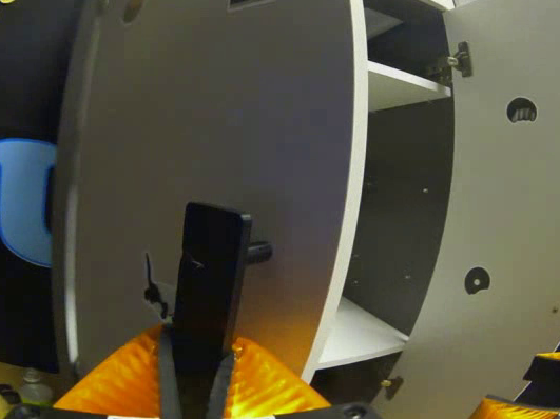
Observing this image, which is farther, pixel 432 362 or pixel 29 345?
pixel 29 345

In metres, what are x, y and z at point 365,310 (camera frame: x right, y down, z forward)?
(0.179, 0.226, 0.635)

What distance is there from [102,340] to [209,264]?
212 mm

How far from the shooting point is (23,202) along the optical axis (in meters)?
0.52

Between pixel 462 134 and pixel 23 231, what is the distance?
798 millimetres

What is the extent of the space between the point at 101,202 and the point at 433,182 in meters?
0.46

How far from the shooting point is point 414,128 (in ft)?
1.75

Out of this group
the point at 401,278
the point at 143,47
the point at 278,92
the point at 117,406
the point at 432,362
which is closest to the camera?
the point at 117,406

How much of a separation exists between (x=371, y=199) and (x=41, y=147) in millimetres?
660

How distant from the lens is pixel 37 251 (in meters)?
0.55

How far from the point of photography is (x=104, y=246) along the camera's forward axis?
23.1 centimetres

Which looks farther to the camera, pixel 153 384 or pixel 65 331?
pixel 65 331

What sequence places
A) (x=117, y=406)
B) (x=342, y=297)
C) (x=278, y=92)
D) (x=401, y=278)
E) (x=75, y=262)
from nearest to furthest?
1. (x=117, y=406)
2. (x=278, y=92)
3. (x=75, y=262)
4. (x=401, y=278)
5. (x=342, y=297)

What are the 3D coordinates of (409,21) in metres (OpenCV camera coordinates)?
(0.253, -0.350, 0.474)

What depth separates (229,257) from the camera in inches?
4.19

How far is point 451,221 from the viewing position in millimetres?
443

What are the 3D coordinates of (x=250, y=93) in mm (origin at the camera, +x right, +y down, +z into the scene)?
(-11, -58, 139)

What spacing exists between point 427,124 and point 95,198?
49.2cm

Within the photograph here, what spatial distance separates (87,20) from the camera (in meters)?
0.23

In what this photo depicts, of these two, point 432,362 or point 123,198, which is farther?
point 432,362

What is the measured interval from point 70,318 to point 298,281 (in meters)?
0.28

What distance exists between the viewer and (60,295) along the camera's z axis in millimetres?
269

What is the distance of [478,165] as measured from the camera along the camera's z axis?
0.40m
